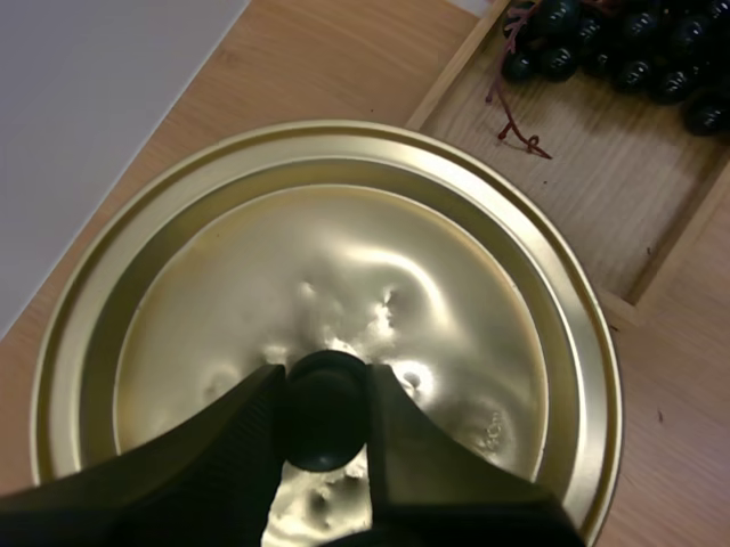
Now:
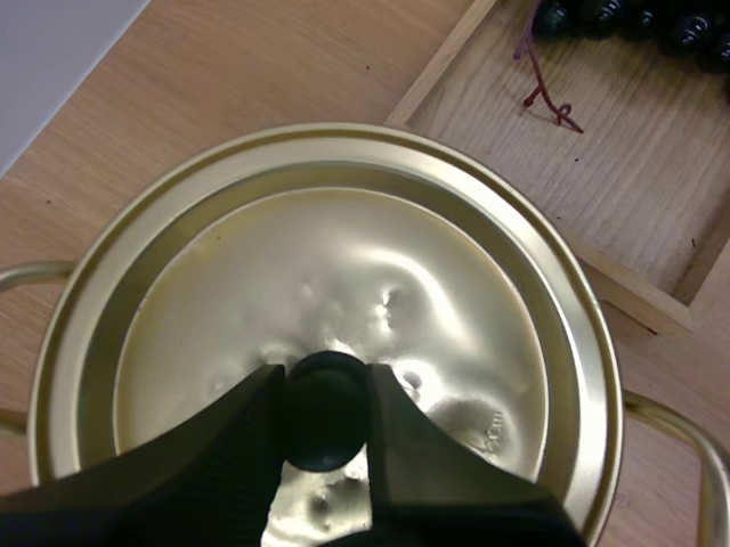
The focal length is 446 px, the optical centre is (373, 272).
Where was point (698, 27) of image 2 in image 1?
[641, 70]
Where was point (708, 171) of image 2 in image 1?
[664, 188]
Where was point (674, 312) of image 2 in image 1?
[621, 311]
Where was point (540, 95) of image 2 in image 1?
[511, 129]
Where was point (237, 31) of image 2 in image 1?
[268, 86]
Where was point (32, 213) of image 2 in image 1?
hidden
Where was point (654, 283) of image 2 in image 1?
[608, 286]
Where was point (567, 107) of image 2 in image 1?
[535, 138]
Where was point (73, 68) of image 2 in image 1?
[146, 124]
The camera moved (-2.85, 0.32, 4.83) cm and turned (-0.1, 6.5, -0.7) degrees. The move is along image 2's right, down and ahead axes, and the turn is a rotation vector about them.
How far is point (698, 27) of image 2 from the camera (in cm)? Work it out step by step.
Match in image 1: (641, 70)
Lens distortion: small
With the camera's turn undone = (641, 70) rotated by (0.1, -6.5, 0.7) degrees = (579, 84)
Parallax in x = 579 - 698 = -119 px
Pixels from centre = 579 - 373 = 206 px
Depth = (focal length * move right - pixels from centre * move ahead) / parallax = (446 * (-2.85) - 206 * 4.83) / (-119) = (-1271.1 - 994.98) / (-119) = -2266.08 / (-119) = 19.0 cm
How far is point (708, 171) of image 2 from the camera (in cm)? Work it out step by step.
Match in image 1: (664, 188)
Lens distortion: small
With the camera's turn undone = (664, 188) rotated by (0.1, -6.5, 0.7) degrees = (598, 196)
Parallax in x = 598 - 708 = -110 px
Pixels from centre = 598 - 373 = 225 px
Depth = (focal length * move right - pixels from centre * move ahead) / parallax = (446 * (-2.85) - 225 * 4.83) / (-110) = (-1271.1 - 1086.75) / (-110) = -2357.85 / (-110) = 21.4 cm
